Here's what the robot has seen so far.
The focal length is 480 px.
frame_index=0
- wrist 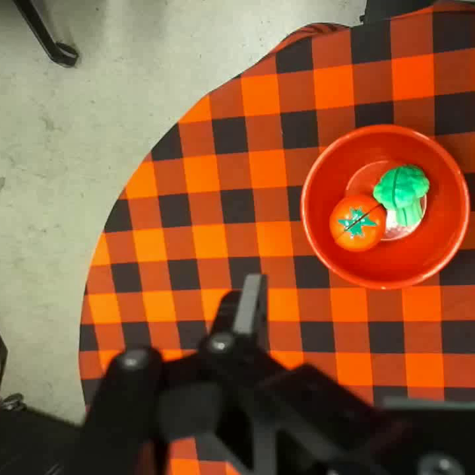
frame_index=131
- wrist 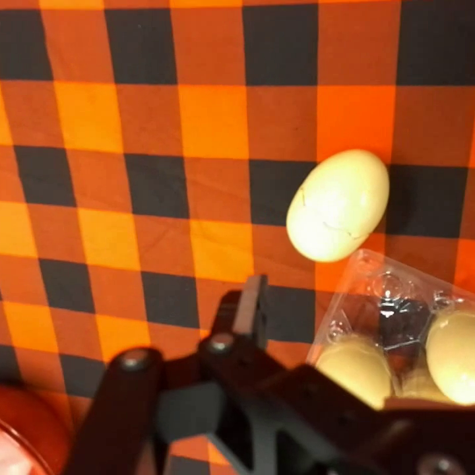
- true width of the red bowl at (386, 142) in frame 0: 17.3 cm
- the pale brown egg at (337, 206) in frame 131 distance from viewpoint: 23.4 cm
